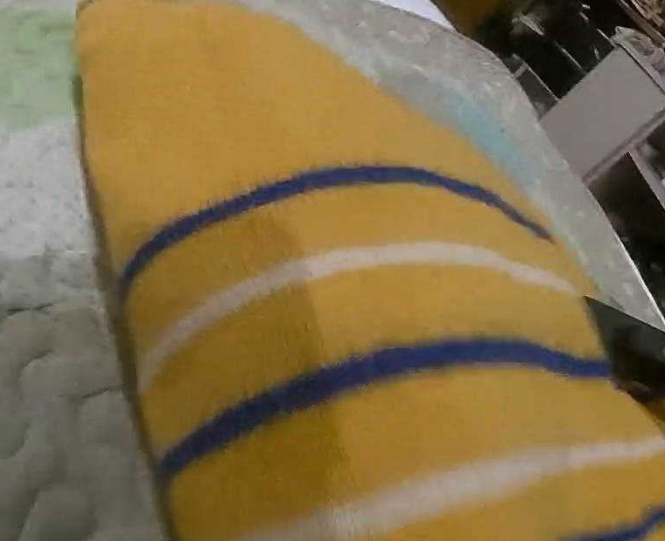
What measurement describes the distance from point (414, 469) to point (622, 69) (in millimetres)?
1759

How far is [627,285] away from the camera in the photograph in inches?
14.96

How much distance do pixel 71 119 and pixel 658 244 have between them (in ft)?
5.597

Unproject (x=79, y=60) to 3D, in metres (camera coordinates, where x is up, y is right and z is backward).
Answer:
(0.086, -0.094, -0.180)

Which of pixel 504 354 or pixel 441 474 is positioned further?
pixel 504 354

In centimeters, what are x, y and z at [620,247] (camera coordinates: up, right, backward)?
(3.2, 24.7, -42.0)

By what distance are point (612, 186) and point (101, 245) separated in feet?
5.650

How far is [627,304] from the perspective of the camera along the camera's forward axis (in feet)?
1.162

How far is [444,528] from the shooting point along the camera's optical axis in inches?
3.24

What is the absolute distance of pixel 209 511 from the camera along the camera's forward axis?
95 millimetres

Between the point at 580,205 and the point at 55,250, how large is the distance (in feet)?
1.311

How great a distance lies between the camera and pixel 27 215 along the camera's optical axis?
0.471 feet

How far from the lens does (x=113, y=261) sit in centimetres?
13.3

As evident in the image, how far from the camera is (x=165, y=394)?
0.110 metres

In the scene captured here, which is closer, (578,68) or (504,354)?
(504,354)

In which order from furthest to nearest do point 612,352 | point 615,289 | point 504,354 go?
point 615,289
point 612,352
point 504,354

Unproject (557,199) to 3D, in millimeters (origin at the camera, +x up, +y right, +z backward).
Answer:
(61, 170, -387)

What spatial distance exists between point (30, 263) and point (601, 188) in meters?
1.738

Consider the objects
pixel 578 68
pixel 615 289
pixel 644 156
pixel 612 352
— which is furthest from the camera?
pixel 578 68

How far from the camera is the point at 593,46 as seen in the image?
5.857 feet

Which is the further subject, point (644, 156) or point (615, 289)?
point (644, 156)

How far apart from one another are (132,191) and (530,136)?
39.2cm

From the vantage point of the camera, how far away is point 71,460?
10.9 cm
